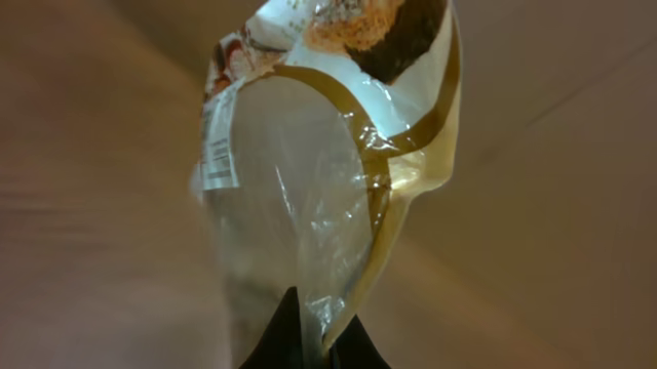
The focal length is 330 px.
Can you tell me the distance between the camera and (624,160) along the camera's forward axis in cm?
30.4

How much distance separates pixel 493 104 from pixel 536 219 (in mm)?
172

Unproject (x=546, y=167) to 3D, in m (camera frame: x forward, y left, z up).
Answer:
(0.348, -0.233, 0.017)

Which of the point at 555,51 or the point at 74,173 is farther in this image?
the point at 74,173

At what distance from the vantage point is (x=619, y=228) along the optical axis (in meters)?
0.350

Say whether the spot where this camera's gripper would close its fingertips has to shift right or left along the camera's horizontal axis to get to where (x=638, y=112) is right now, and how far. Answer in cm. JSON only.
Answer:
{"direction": "right", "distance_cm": 26.2}

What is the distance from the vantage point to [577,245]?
15.43 inches

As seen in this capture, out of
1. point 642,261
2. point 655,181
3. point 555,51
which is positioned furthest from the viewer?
point 642,261

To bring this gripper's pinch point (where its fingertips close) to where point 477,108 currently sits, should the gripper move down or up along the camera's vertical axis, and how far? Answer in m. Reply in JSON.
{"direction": "up", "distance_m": 0.112}

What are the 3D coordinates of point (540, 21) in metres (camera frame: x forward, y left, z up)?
(0.269, -0.175, 0.132)

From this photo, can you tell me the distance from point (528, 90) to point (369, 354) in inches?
12.95

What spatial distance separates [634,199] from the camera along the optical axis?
1.056 feet

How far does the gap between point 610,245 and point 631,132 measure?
0.149 meters

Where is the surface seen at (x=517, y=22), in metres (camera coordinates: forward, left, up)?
(0.277, -0.162, 0.136)

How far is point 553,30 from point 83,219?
491 mm

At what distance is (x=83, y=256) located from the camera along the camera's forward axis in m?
0.346

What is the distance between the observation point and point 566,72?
28.3cm

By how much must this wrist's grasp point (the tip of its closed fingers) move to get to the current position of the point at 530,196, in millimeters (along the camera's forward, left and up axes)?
(298, -243, 19)

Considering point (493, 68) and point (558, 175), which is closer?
point (493, 68)

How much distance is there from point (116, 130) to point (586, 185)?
1.749 ft

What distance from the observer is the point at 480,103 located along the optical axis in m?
0.335

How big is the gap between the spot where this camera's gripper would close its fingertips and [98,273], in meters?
0.347

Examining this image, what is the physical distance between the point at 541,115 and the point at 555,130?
0.83 inches

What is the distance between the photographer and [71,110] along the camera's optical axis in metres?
0.404

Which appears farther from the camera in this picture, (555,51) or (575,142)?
(575,142)

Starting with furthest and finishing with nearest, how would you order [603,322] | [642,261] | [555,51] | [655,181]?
[603,322] → [642,261] → [655,181] → [555,51]

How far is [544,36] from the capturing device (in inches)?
10.78
